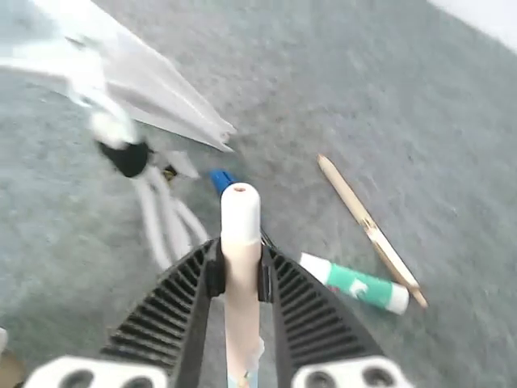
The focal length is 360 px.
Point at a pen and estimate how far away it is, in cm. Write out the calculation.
Position in the image: (383, 246)
Opposite edges: (318, 155), (425, 307)
Span in the image = √((425 − 318)² + (307 − 155)²) = 186 px
Real span ≈ 14.9 cm
Distance from the camera = focal length × real span ÷ span in the image = 360 × 14.9 ÷ 186 = 28.8 cm
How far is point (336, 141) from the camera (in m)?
0.34
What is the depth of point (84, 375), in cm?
7.2
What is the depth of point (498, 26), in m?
0.40
